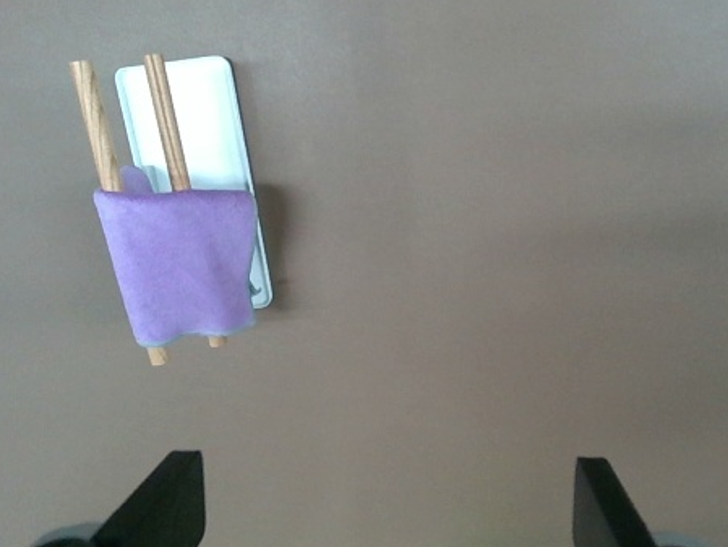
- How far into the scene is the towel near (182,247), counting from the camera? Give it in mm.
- approximately 491 millimetres
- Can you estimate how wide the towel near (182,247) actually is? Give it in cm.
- approximately 11.0 centimetres
